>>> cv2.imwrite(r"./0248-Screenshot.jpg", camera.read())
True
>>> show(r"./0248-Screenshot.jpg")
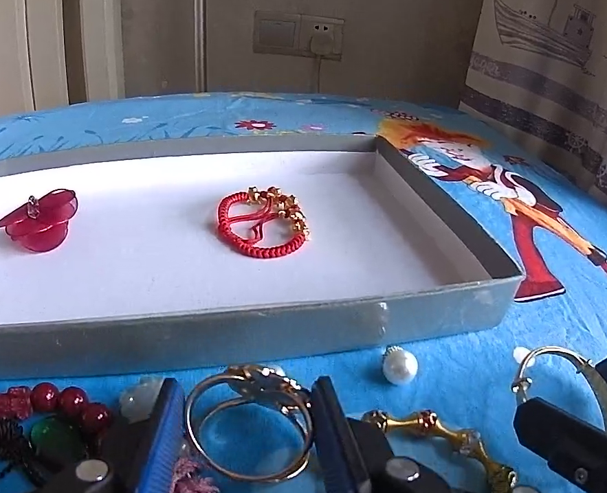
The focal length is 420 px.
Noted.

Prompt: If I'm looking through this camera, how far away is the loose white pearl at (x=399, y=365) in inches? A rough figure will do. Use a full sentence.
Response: The loose white pearl at (x=399, y=365) sits 6 inches from the camera.

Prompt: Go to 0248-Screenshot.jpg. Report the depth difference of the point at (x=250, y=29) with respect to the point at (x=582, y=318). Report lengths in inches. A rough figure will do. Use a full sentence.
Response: The depth of the point at (x=250, y=29) exceeds that of the point at (x=582, y=318) by 22 inches.

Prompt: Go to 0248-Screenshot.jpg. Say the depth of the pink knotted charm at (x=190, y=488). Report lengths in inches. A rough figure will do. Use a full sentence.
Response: The distance between the lens and the pink knotted charm at (x=190, y=488) is 4 inches.

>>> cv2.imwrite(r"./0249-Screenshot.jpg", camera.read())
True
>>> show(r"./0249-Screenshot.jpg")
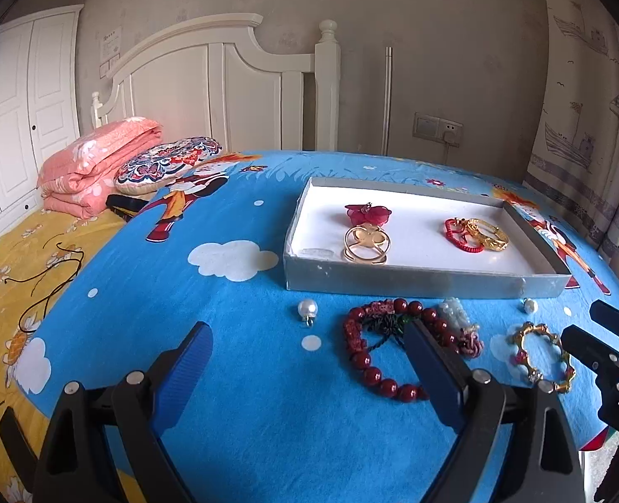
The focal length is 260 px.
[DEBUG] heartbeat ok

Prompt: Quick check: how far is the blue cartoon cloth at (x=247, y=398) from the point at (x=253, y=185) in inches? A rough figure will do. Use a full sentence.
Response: Between the blue cartoon cloth at (x=247, y=398) and the point at (x=253, y=185), the distance is 12 inches.

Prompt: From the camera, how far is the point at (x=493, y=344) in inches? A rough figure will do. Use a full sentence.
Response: The point at (x=493, y=344) appears at a camera distance of 6 inches.

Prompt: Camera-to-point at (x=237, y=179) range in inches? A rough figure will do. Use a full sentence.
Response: The depth of the point at (x=237, y=179) is 16 inches.

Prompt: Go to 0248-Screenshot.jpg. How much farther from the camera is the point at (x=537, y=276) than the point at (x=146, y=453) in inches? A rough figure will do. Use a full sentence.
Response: Seen from the camera, the point at (x=537, y=276) lies further off than the point at (x=146, y=453) by about 6 inches.

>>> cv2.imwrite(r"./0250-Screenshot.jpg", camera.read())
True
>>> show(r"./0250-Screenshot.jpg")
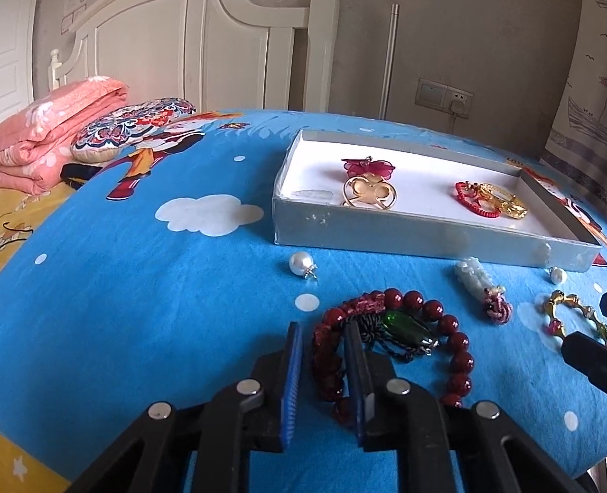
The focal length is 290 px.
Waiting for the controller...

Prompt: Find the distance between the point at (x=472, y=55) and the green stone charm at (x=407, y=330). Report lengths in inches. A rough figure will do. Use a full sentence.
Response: Measured in 3D, the distance from the point at (x=472, y=55) to the green stone charm at (x=407, y=330) is 36 inches.

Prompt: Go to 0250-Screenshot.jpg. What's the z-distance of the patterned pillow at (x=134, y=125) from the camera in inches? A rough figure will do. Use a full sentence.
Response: The patterned pillow at (x=134, y=125) lies at roughly 22 inches from the camera.

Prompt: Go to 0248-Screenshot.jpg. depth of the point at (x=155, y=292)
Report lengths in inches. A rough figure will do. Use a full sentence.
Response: The point at (x=155, y=292) is at a depth of 7 inches.

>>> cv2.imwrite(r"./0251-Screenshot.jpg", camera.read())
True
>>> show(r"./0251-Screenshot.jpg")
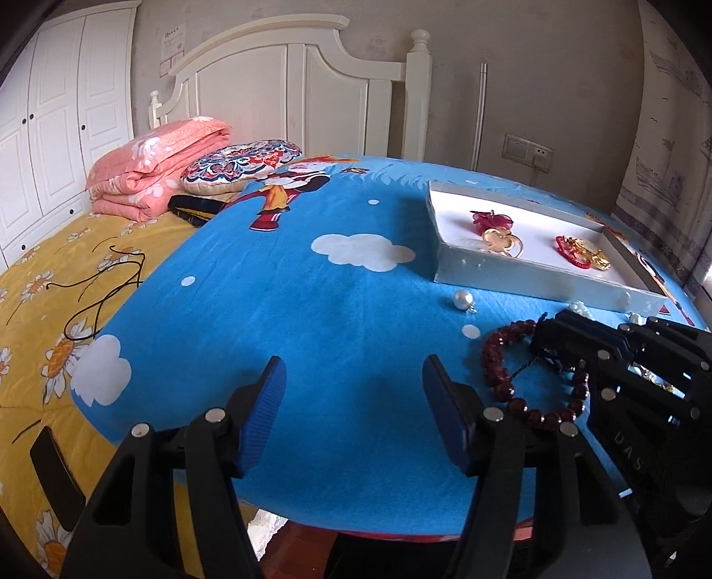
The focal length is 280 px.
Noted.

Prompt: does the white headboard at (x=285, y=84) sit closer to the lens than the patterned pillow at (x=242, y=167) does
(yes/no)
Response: No.

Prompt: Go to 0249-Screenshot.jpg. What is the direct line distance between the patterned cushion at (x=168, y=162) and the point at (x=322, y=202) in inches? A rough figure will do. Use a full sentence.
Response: The patterned cushion at (x=168, y=162) and the point at (x=322, y=202) sit about 21 inches from each other.

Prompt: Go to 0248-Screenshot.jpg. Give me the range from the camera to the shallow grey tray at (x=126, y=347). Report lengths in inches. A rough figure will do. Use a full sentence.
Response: Looking through the camera, the shallow grey tray at (x=126, y=347) is about 5 inches away.

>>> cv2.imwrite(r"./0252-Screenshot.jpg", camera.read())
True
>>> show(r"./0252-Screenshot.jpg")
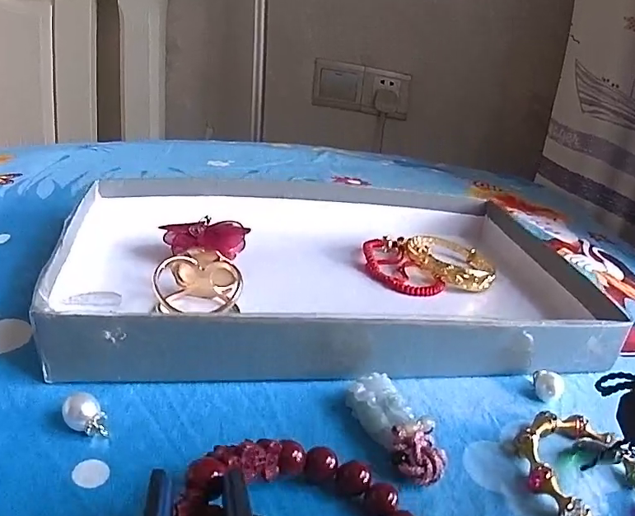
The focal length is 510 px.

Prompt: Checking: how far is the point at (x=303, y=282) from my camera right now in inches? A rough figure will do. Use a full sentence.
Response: The distance from the camera to the point at (x=303, y=282) is 11 inches.

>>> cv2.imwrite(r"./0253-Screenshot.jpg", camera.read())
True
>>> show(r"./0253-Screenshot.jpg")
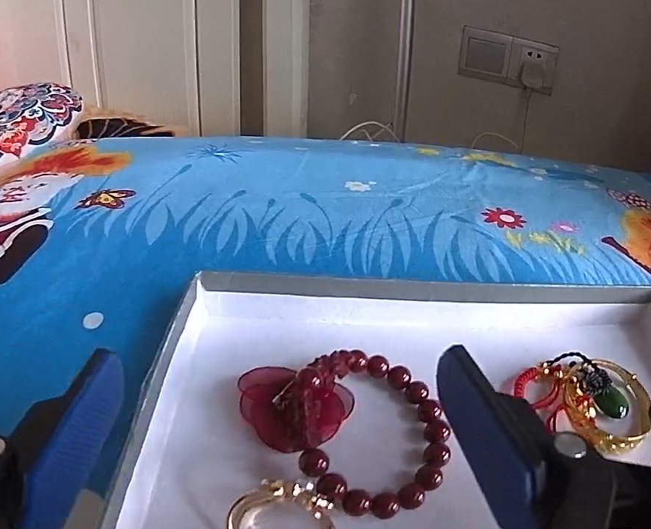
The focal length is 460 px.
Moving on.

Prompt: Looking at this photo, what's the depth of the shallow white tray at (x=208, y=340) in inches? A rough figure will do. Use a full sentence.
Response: The distance between the lens and the shallow white tray at (x=208, y=340) is 9 inches.

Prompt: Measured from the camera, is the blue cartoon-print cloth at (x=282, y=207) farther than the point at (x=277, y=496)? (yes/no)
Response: Yes.

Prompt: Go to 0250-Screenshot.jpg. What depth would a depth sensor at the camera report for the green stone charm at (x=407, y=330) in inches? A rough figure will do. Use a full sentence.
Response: The depth of the green stone charm at (x=407, y=330) is 5 inches.

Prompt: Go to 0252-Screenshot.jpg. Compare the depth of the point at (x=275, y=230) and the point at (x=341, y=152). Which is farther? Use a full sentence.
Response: Of the point at (x=275, y=230) and the point at (x=341, y=152), the one sitting further away is the point at (x=341, y=152).

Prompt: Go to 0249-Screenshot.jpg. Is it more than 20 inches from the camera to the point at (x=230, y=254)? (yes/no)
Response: No.

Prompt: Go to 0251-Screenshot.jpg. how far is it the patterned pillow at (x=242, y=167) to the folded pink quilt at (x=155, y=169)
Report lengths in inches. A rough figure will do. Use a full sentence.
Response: The straight-line distance between the patterned pillow at (x=242, y=167) and the folded pink quilt at (x=155, y=169) is 17 inches.

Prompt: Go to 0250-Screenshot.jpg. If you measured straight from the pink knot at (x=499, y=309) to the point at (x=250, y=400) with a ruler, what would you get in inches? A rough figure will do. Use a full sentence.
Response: The real-world distance between the pink knot at (x=499, y=309) and the point at (x=250, y=400) is approximately 5 inches.

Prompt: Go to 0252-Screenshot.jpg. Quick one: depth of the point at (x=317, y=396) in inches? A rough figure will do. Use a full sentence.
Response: Looking through the camera, the point at (x=317, y=396) is about 8 inches away.

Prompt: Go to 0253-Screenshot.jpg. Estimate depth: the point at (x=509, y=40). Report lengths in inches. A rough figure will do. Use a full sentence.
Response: Looking through the camera, the point at (x=509, y=40) is about 26 inches away.

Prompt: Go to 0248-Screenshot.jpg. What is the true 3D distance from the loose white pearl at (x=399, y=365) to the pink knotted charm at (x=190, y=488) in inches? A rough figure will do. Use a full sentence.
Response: In the real scene, the loose white pearl at (x=399, y=365) and the pink knotted charm at (x=190, y=488) are separated by 4 inches, point to point.

